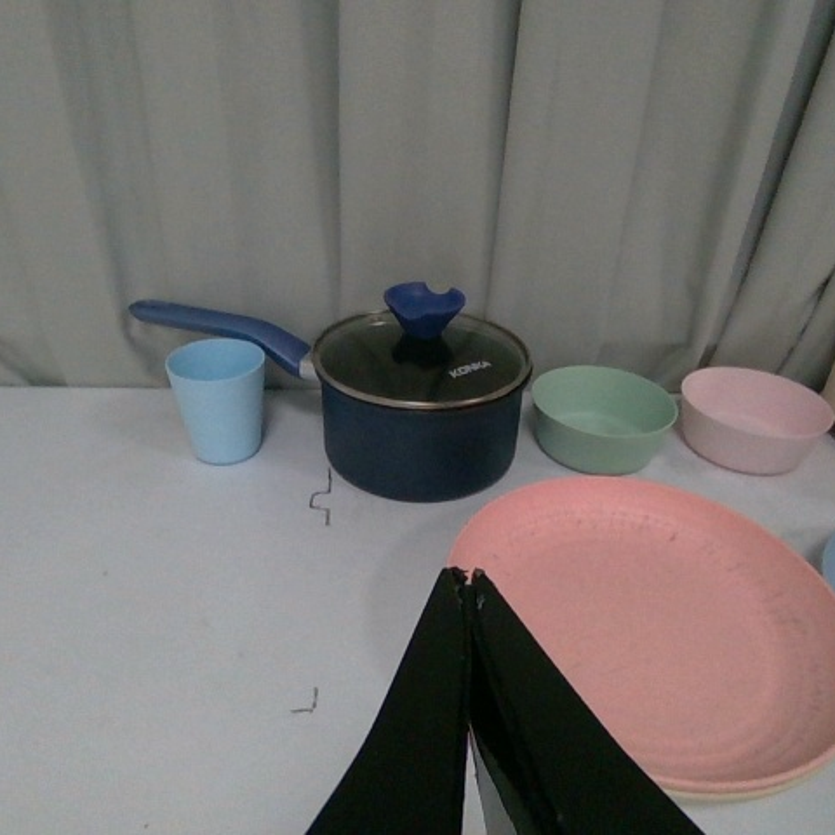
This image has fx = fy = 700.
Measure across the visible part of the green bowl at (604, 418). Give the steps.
Physical span ≈ 11.1 cm
Opposite edges: (536, 420), (675, 420)
Span in pixels = 675 - 536 = 139 px
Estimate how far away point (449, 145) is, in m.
0.516
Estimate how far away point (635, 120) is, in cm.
50.6
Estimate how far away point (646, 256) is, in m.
0.592
